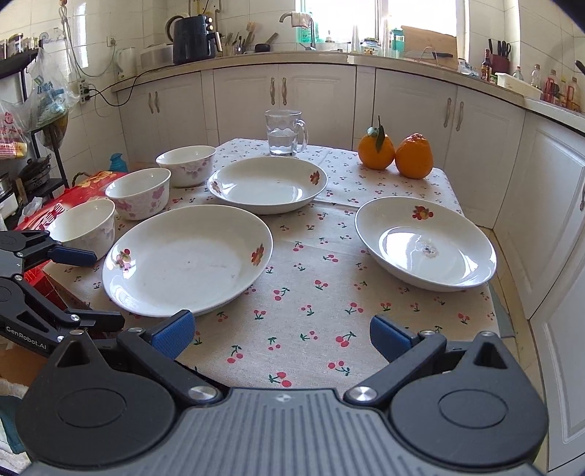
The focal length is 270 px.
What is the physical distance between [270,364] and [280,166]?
0.356 metres

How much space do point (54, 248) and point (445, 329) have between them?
0.389 metres

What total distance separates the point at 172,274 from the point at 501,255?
4.557ft

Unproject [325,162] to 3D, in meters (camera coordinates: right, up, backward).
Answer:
(0.089, 0.187, -0.548)

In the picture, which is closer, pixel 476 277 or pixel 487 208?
pixel 476 277

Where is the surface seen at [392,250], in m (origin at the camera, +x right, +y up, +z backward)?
(0.129, 0.001, -0.306)

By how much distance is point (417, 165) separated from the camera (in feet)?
1.550

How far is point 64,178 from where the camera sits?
1029 mm

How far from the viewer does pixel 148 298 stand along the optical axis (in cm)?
24.7

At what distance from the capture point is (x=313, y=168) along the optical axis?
0.438 m

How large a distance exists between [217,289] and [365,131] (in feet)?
3.842

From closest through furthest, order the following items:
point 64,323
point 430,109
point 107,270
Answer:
point 64,323 → point 107,270 → point 430,109

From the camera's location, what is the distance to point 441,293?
0.251 metres

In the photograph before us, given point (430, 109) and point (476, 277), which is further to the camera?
point (430, 109)

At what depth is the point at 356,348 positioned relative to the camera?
0.208m

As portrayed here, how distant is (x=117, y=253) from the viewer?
265 millimetres

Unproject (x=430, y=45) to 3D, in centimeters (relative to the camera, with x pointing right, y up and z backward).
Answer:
(84.1, 117.1, -105.1)

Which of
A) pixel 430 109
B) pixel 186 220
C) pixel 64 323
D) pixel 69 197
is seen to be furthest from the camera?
pixel 430 109

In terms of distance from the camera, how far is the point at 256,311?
0.241m

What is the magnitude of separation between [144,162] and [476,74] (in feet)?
7.455

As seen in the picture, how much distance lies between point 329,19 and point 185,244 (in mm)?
1790

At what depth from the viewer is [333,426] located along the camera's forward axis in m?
0.045

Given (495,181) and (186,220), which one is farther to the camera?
(495,181)
